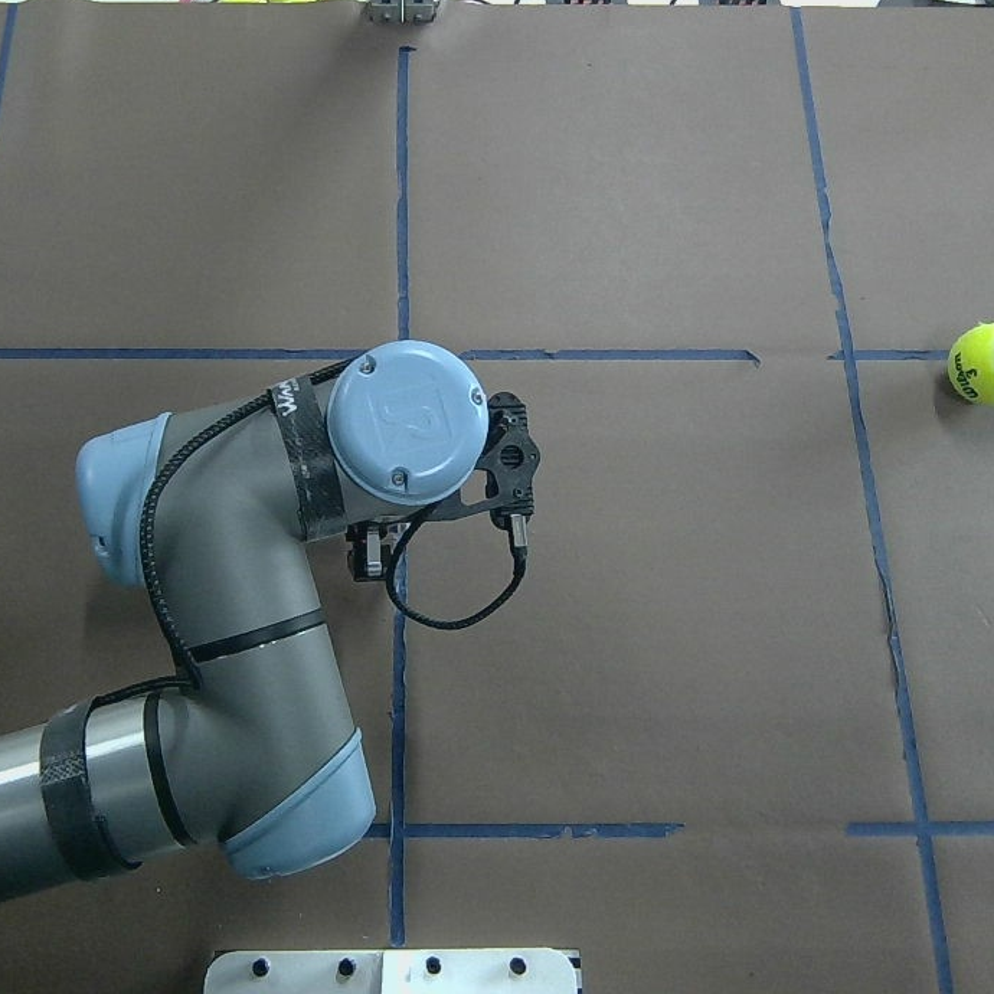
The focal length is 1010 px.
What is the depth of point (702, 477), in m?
0.860
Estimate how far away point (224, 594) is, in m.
0.447
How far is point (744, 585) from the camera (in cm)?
82.5
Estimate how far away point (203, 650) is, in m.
0.458
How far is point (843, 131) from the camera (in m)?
0.983
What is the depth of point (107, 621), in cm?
81.5
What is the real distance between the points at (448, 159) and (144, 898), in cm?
69.7
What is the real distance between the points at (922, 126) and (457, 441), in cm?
79.1
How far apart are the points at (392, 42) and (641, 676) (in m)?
0.671
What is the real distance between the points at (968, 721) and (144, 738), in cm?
64.9
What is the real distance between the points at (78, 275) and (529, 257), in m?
0.415
